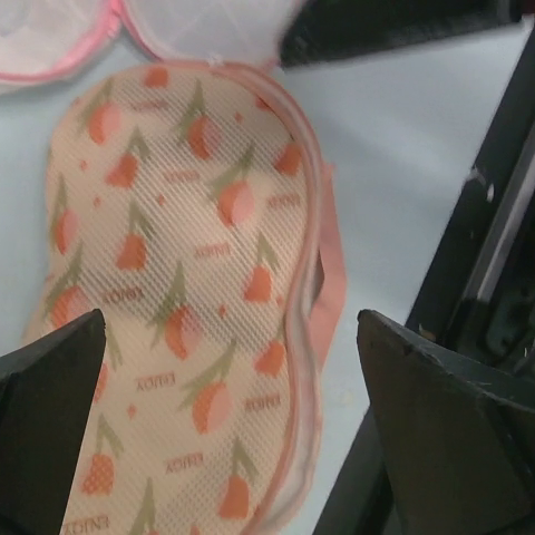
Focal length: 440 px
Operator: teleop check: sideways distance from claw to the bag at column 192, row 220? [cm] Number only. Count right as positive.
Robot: -2.5
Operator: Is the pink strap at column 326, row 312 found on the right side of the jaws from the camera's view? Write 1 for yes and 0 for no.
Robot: 1
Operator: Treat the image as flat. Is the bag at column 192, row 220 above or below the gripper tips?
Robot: above
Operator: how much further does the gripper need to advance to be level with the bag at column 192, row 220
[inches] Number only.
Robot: 4.8
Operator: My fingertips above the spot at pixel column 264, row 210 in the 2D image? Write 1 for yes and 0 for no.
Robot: 0
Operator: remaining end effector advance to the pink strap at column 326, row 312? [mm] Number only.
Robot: 91
